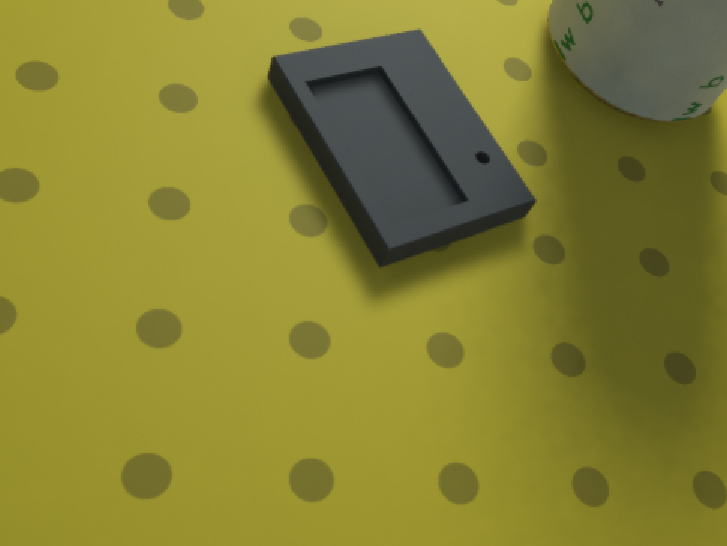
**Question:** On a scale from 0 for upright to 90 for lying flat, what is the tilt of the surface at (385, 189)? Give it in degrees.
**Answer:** ~90 deg

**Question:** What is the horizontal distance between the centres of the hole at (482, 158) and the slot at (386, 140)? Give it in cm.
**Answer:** ~3.2 cm

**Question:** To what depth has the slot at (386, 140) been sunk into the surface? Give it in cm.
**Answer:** ~0.3 cm

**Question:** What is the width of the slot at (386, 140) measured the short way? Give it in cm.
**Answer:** ~2.8 cm

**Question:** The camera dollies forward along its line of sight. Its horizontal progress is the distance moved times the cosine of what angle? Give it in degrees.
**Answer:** ~55 deg

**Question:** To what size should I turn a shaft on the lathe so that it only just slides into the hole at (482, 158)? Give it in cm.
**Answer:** ~0.5 cm

